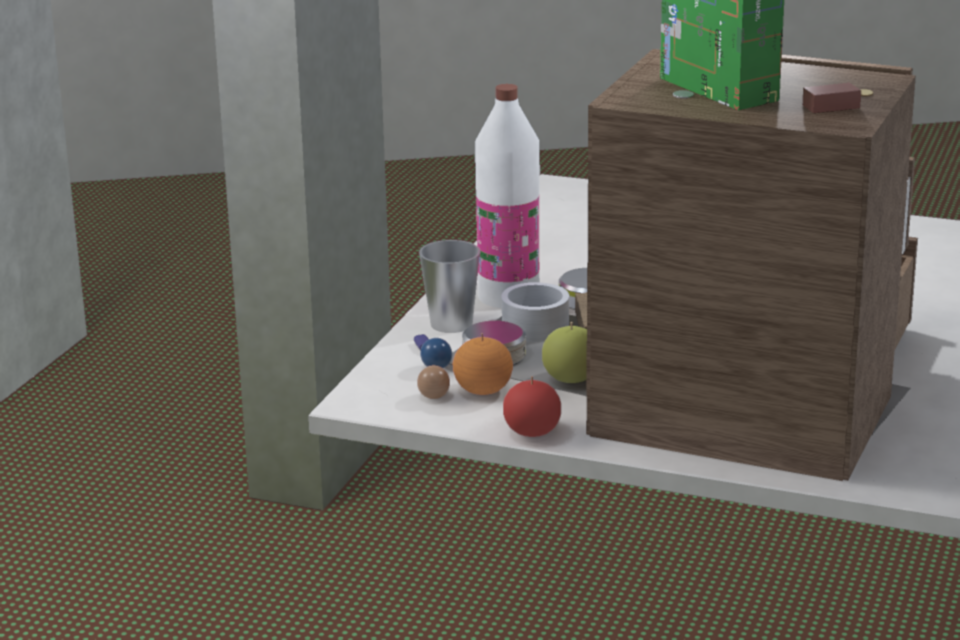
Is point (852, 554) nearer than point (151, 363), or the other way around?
point (852, 554)

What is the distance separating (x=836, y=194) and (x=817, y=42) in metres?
3.857

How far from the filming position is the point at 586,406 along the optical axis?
7.950ft

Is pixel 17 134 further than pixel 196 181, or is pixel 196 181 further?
pixel 196 181

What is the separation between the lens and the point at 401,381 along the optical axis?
2.586 metres

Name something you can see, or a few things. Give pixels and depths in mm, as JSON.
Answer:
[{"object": "bottle", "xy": [507, 199], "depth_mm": 2721}]

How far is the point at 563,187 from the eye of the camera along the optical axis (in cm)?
322.8

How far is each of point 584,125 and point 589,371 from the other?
3581 millimetres

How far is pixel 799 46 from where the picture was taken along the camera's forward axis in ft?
19.438

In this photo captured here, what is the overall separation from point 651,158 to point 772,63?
0.567 feet

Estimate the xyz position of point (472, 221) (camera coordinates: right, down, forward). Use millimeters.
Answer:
(-20, -269, 5409)

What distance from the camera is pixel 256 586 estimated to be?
3.729 meters

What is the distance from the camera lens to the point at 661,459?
2.380 meters

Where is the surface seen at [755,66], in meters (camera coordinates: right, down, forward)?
(0.310, -0.285, 2.228)

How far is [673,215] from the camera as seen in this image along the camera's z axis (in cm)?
227.2

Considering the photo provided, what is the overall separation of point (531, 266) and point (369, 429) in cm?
42.1

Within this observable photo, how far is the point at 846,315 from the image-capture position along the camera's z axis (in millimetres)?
2237
